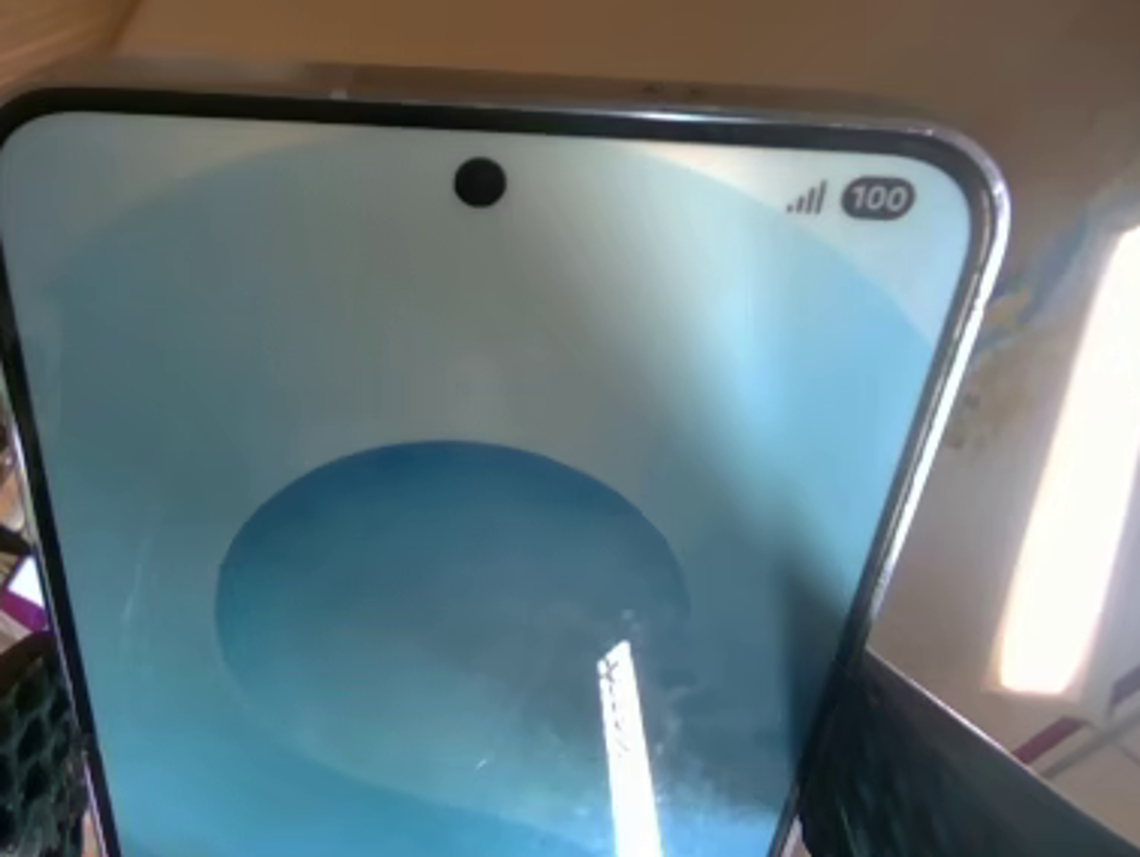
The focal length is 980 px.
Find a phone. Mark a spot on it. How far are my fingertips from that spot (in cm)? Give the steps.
Where the fingertips would meet: at (441, 685), depth ≈ 9.5 cm
Phone: at (487, 348), depth ≈ 7.3 cm
Ahead = object depth - fingertip depth = 7.3 - 9.5 = -2.2 cm
Right of the fingertips ≈ 0.4 cm
Down from the fingertips ≈ -3.3 cm
Distance = √(ahead² + right² + down²) = √((-2.2)² + 0.4² + (-3.3)²) = 4.0 cm
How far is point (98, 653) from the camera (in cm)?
8.7
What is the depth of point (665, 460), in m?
0.077
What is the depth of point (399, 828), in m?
0.097
